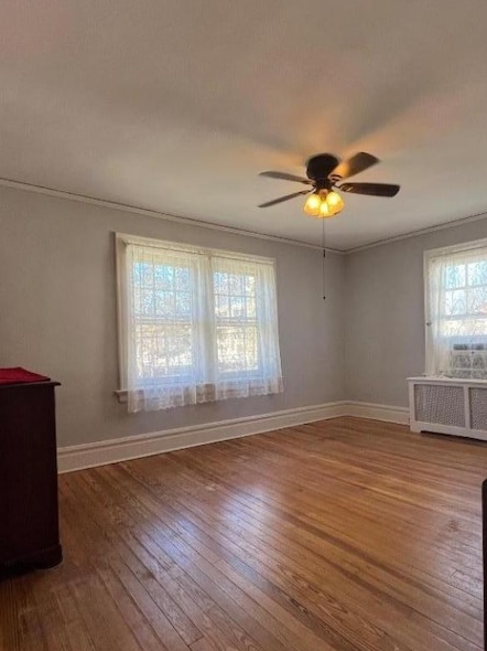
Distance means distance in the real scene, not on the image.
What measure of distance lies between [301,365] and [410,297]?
5.71 feet

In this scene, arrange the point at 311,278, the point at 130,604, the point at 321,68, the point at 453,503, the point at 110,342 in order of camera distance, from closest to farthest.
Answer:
1. the point at 130,604
2. the point at 321,68
3. the point at 453,503
4. the point at 110,342
5. the point at 311,278

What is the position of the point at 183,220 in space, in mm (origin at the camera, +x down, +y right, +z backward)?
(-1153, -649, -4446)

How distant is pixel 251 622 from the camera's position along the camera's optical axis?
1.45 m

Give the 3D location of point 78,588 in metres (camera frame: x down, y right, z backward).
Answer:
(1.22, -0.75, -1.77)

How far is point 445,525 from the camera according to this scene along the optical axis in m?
2.14

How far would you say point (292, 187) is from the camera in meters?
3.59

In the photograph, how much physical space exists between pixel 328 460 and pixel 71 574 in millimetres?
2362

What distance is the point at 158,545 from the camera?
83.9 inches

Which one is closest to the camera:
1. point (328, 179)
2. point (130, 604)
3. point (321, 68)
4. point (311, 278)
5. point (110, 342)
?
point (130, 604)

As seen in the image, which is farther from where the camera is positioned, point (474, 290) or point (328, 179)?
point (474, 290)

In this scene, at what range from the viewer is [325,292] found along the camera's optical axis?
571 cm

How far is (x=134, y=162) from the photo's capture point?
317 centimetres

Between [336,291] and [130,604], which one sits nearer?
[130,604]

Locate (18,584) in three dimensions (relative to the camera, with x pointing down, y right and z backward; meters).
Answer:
(1.23, -1.06, -1.84)

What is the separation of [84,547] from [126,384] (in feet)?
6.13

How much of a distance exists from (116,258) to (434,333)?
378 centimetres

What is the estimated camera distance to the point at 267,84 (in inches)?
86.2

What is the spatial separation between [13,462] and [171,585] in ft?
3.14

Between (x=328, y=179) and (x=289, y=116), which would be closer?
(x=289, y=116)

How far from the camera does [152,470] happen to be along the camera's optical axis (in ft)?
11.5

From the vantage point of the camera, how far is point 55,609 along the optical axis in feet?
5.33

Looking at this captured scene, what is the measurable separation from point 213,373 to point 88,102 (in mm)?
2820
